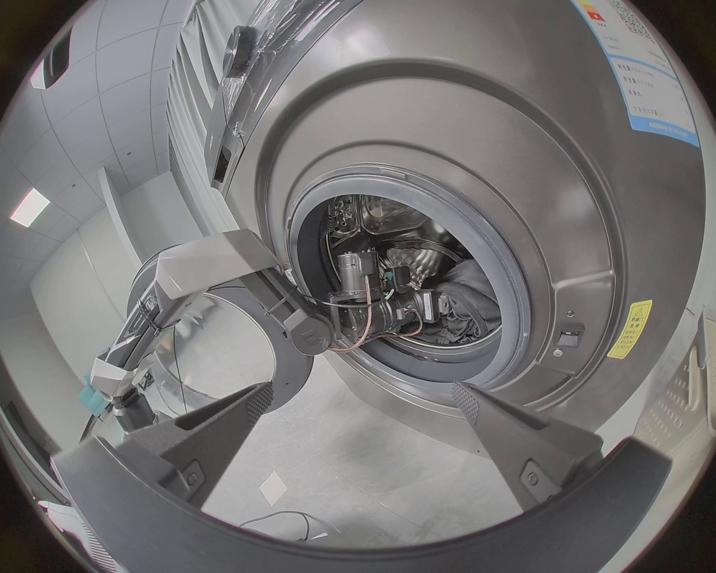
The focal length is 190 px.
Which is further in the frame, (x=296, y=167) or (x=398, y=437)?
(x=398, y=437)

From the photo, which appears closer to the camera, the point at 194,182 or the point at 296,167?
the point at 296,167

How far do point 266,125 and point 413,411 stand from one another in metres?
0.54

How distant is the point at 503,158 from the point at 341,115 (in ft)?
0.38

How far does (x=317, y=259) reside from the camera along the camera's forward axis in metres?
0.31

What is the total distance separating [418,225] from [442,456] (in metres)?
0.59

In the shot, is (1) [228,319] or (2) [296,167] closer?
(2) [296,167]

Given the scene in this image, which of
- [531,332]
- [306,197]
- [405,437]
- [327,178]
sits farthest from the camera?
[405,437]

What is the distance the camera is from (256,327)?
345 mm

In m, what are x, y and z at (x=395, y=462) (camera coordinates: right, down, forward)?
(0.101, 0.481, 0.409)

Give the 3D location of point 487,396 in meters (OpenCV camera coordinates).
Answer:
(0.056, 0.048, 0.067)

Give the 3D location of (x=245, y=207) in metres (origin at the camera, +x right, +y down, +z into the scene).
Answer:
(-0.200, -0.139, 0.300)

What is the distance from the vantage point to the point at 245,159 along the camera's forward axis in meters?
0.21

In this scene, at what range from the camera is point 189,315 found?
301 millimetres

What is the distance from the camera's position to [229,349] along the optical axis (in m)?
0.35

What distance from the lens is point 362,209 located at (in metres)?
0.52

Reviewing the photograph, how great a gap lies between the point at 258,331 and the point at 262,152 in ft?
1.00

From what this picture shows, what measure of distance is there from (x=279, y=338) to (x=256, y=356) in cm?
7.7

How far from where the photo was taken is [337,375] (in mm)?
793

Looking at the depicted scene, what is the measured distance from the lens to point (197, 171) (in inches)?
45.82

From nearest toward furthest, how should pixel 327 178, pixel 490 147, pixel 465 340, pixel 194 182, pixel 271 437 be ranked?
pixel 490 147, pixel 327 178, pixel 465 340, pixel 271 437, pixel 194 182

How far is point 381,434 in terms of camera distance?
0.50 meters

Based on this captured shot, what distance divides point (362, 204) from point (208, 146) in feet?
1.28
